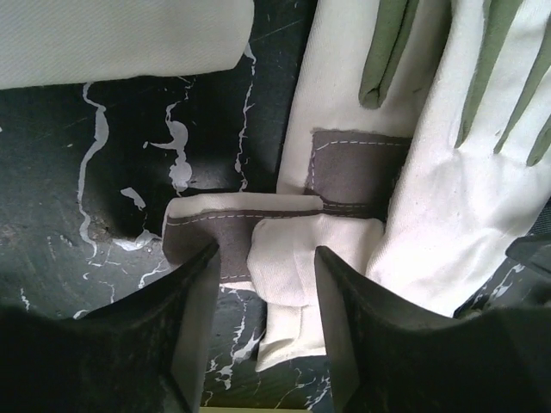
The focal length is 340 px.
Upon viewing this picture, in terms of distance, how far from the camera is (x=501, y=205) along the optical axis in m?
0.19

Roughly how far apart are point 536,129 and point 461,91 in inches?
2.83

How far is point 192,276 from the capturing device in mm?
103

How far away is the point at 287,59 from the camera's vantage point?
4.83 inches

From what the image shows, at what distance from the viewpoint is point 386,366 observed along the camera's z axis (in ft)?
0.19

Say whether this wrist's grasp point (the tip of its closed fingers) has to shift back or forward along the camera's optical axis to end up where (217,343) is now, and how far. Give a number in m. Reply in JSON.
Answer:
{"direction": "forward", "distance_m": 0.045}

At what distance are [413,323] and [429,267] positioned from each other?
5.72 inches

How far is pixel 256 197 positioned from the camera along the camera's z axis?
144 millimetres

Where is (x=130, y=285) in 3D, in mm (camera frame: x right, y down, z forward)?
(-62, 34, 150)

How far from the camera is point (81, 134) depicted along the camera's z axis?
110mm

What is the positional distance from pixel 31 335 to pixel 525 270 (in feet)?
1.24

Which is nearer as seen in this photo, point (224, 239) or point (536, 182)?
point (224, 239)

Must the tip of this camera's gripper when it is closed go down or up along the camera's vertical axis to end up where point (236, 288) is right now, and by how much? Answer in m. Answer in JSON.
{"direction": "down", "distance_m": 0.020}

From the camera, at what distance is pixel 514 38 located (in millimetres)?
125

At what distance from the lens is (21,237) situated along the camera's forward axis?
0.396ft

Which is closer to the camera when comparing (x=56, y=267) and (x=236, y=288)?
(x=56, y=267)

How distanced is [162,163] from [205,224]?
30 mm

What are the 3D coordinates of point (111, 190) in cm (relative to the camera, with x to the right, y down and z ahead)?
(-5.8, -0.7, 12.4)

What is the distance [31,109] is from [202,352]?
0.303ft

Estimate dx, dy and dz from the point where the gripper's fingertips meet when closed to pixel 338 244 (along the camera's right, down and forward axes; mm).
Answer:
(32, -3, 3)

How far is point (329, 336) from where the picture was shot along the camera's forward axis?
112mm

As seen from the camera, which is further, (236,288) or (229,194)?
(236,288)

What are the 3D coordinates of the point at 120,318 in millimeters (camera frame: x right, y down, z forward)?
(-30, 22, 67)

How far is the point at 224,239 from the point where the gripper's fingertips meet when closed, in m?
0.02

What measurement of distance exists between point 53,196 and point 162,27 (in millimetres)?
70

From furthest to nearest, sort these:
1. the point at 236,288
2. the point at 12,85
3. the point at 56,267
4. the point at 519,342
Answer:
the point at 236,288 > the point at 56,267 > the point at 12,85 > the point at 519,342

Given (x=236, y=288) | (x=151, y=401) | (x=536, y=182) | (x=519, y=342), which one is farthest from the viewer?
(x=536, y=182)
